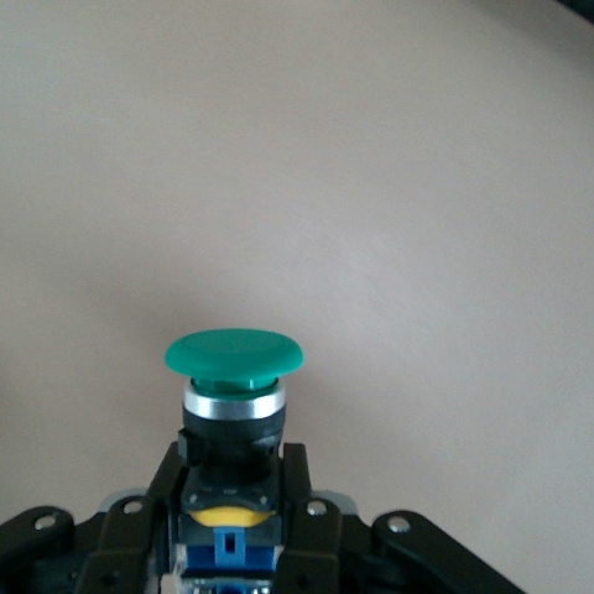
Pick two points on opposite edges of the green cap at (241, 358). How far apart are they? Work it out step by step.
Physical span ≈ 4.1 cm
Edges: (168, 351), (300, 364)
Span in pixels = √((300 − 168)² + (364 − 351)²) = 133 px
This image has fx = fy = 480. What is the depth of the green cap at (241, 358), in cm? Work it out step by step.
Distance = focal length × physical span / span in pixels = 480 × 4.1 / 133 = 14.8 cm
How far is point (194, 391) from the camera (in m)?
0.14
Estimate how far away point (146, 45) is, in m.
0.39
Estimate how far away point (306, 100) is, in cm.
38.0
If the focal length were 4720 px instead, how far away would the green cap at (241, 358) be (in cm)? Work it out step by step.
Distance = focal length × physical span / span in pixels = 4720 × 4.1 / 133 = 145.5 cm
